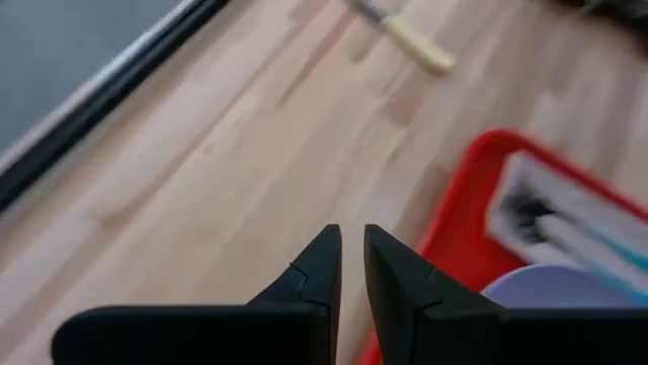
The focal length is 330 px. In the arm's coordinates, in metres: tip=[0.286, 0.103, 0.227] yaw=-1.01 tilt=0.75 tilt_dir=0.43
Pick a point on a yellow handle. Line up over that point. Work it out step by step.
Yellow handle: pixel (432, 55)
Spot straight below the gripper: (309, 294)
Error right in the picture ≈ 0.153 m
Error up in the picture ≈ 0.296 m
Picture right, in the arm's axes = (cos(yaw), sin(yaw)) = (cos(-1.01), sin(-1.01)) = (0.532, -0.847)
Picture up, in the arm's axes = (-sin(yaw), cos(yaw)) = (0.847, 0.532)
Move = error right · picture right + error up · picture up = 0.153 · (0.532, -0.847) + 0.296 · (0.847, 0.532) = (0.332, 0.028) m
Goal = tip + move = (0.286, 0.103) + (0.332, 0.028) = (0.618, 0.131) m
Distance to move = √(0.332² + 0.028²) = 0.333 m
Already lined up (within 0.02 m)? 0.333 ≥ 0.02, so no
